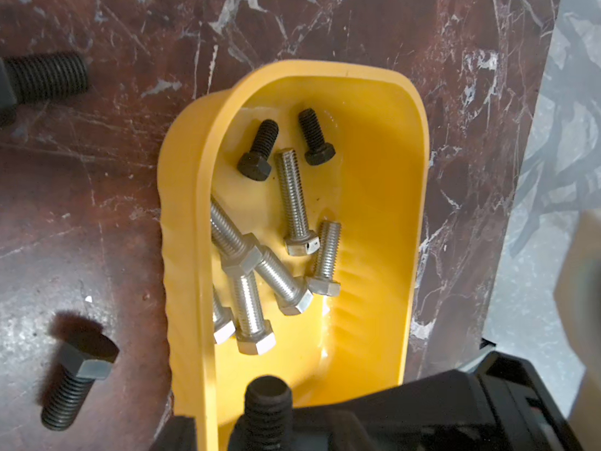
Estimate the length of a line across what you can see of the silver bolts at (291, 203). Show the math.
Physical span: about 6.1 cm
Edge pixels: (279, 157), (305, 254)
Span in the image = sqrt((305 - 279)^2 + (254 - 157)^2) = 100 px
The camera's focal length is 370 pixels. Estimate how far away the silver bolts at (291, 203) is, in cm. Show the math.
Distance from the camera = focal length * physical span / span in the image = 370 * 6.1 / 100 = 22.6 cm
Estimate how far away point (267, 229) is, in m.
0.24
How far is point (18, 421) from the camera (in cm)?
17.1
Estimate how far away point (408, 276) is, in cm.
24.8
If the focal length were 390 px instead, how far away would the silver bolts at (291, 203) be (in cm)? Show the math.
Distance from the camera = focal length * physical span / span in the image = 390 * 6.1 / 100 = 23.8 cm
